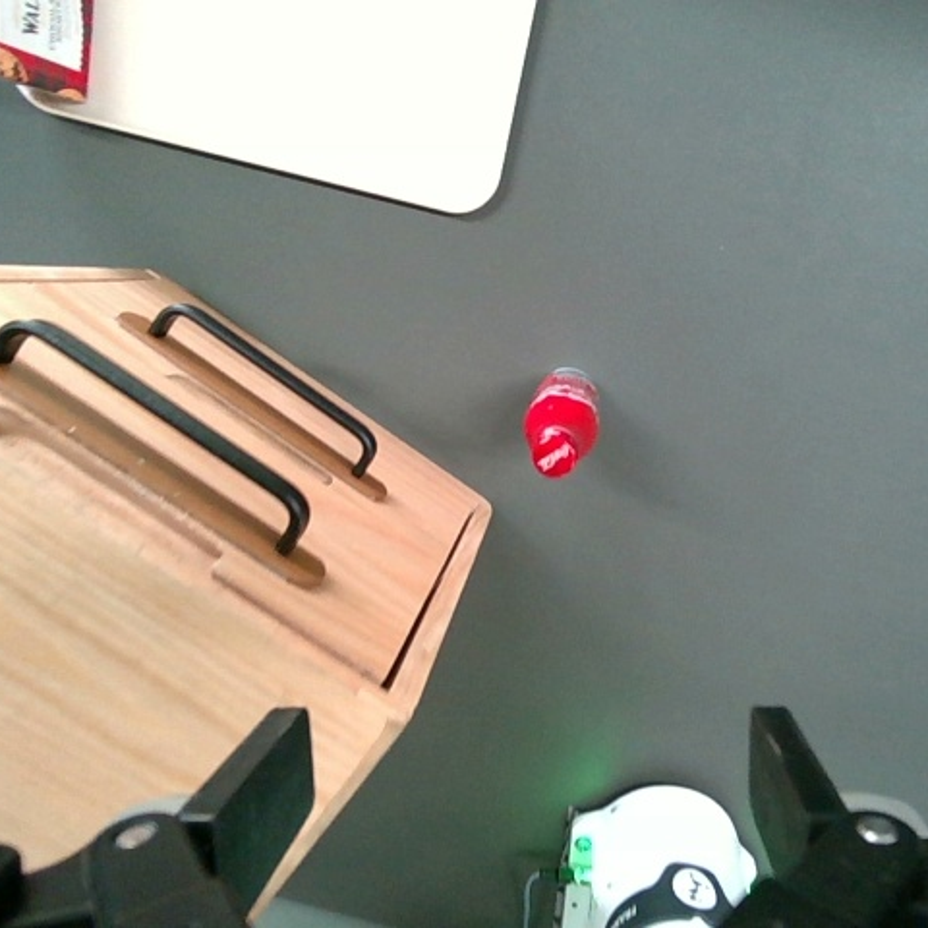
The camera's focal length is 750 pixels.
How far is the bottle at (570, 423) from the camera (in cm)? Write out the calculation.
Real span ≈ 5.2 cm
Edge pixels: (524, 423), (598, 423)
Apparent span = 598 - 524 = 74 px
Depth = focal length × real span / apparent span = 750 × 5.2 / 74 = 52.7 cm
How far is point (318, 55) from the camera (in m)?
0.56
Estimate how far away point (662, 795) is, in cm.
70.7
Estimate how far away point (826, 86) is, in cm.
56.0
